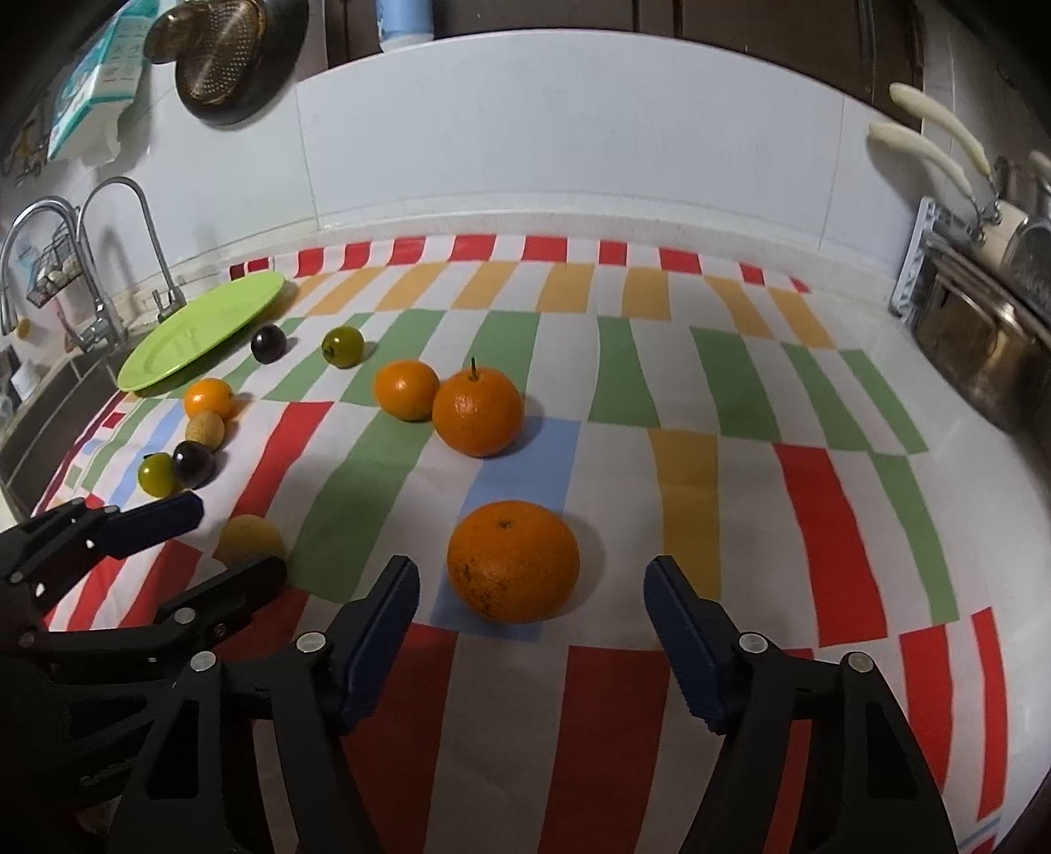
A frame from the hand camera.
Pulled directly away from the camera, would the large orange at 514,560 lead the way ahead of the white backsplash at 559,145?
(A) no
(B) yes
A
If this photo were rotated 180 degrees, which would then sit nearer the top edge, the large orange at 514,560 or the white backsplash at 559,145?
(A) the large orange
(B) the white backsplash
A
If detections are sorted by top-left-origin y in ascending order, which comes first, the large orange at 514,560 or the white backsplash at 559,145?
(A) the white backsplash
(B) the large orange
A
